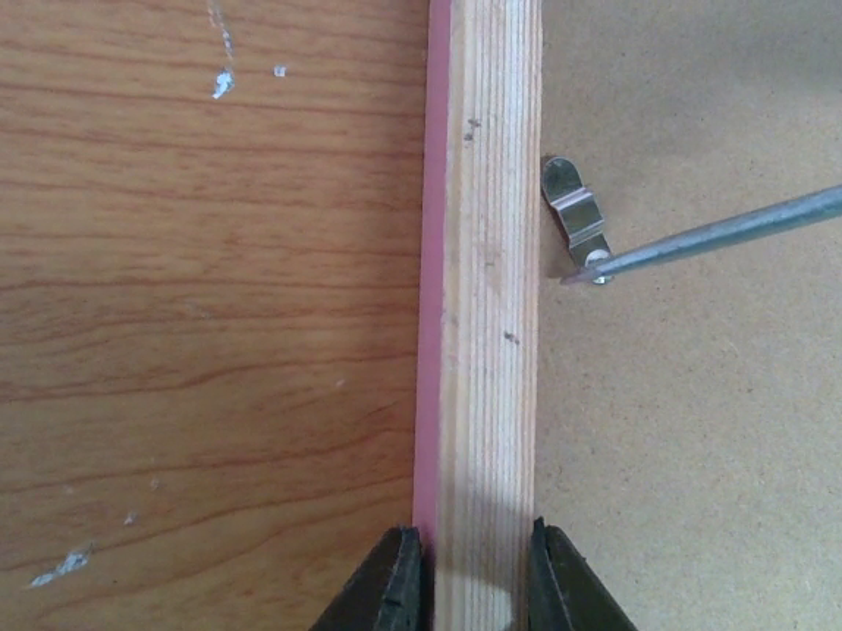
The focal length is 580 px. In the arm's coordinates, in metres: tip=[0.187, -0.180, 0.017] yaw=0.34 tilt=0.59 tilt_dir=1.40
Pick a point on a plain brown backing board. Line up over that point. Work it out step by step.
Plain brown backing board: at (738, 407)
Spot straight below the gripper: (472, 564)
Error right in the image ~ 0.057 m
Error up in the image ~ 0.026 m
Image right, in the arm's axes = (cos(yaw), sin(yaw)) = (cos(0.34), sin(0.34)) = (0.943, 0.333)
Image up, in the arm's axes = (-sin(yaw), cos(yaw)) = (-0.333, 0.943)
Move = error right * image right + error up * image up = 0.057 * (0.943, 0.333) + 0.026 * (-0.333, 0.943) = (0.045, 0.043) m
Goal = tip + move = (0.187, -0.180) + (0.045, 0.043) = (0.232, -0.137) m
Distance to move = sqrt(0.045**2 + 0.043**2) = 0.062 m
Lined up already (within 0.02 m)? 0.062 >= 0.02, so no
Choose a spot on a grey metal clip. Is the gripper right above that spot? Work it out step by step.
Grey metal clip: at (565, 191)
Spot straight below the gripper: (472, 564)
Error right in the image ~ 0.017 m
Error up in the image ~ 0.064 m
Image right, in the arm's axes = (cos(yaw), sin(yaw)) = (cos(0.34), sin(0.34)) = (0.943, 0.333)
Image up, in the arm's axes = (-sin(yaw), cos(yaw)) = (-0.333, 0.943)
Move = error right * image right + error up * image up = 0.017 * (0.943, 0.333) + 0.064 * (-0.333, 0.943) = (-0.005, 0.066) m
Goal = tip + move = (0.187, -0.180) + (-0.005, 0.066) = (0.182, -0.114) m
Distance to move = sqrt((-0.005)**2 + 0.066**2) = 0.066 m
Lined up (within 0.02 m)? 0.066 >= 0.02, so no
